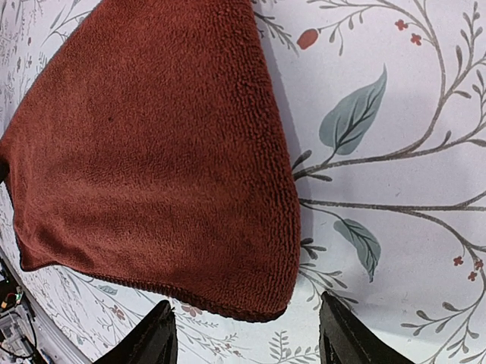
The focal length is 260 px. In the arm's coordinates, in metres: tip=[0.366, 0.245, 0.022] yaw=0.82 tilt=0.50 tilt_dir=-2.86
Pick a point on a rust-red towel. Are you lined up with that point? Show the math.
Rust-red towel: at (144, 148)
Going straight down, the gripper lands at: (247, 312)
Offset right in the picture ≈ -0.047 m
Offset up in the picture ≈ 0.065 m
Picture right, in the arm's axes = (cos(yaw), sin(yaw)) = (cos(0.82), sin(0.82)) = (0.682, 0.731)
Picture up, in the arm's axes = (-sin(yaw), cos(yaw)) = (-0.731, 0.682)
Move = offset right × picture right + offset up × picture up = -0.047 × (0.682, 0.731) + 0.065 × (-0.731, 0.682) = (-0.080, 0.010) m
Target = tip + move = (0.366, 0.245) + (-0.080, 0.010) = (0.286, 0.255) m
Distance to move = √((-0.080)² + 0.010²) = 0.081 m
Lined up (within 0.02 m)? 0.081 ≥ 0.02, so no
